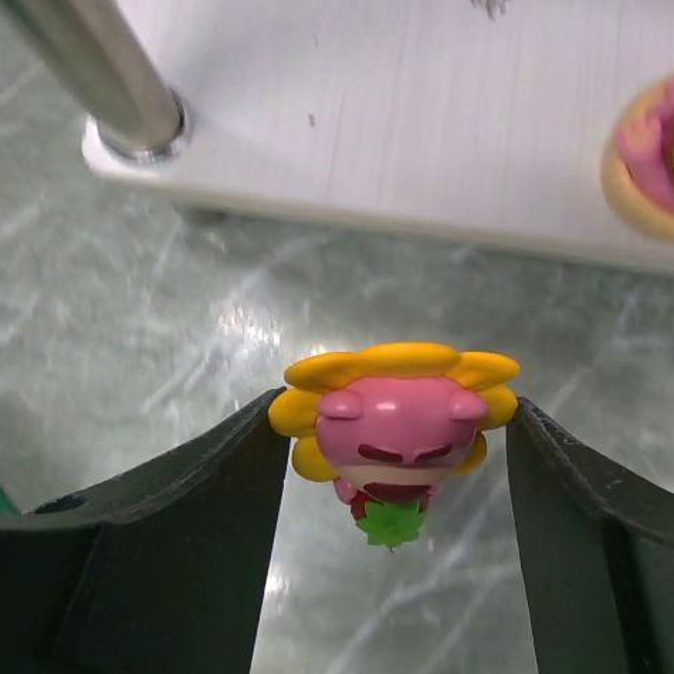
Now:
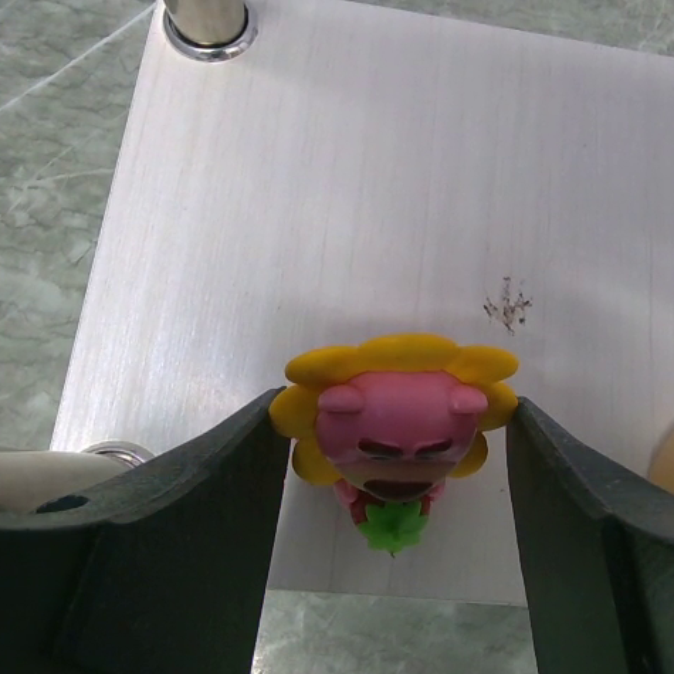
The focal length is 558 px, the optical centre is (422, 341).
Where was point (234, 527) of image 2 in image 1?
on the gripper
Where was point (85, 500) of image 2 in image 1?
on the gripper
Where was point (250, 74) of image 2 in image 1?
out of view
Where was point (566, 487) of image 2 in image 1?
on the gripper
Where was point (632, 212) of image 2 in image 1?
out of view
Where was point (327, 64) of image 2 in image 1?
out of view
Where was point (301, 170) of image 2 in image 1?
out of view
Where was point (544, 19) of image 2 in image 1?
out of view
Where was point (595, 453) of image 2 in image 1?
on the gripper
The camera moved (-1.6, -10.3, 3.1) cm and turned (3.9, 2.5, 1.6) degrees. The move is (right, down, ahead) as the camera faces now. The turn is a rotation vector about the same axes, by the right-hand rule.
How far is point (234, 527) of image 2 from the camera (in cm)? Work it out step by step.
Same point in image 1: it moves with the camera, so can't triangulate
Depth ≈ 9.9 cm
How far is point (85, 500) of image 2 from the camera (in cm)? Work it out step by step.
Same point in image 1: it moves with the camera, so can't triangulate
Depth ≈ 7.8 cm
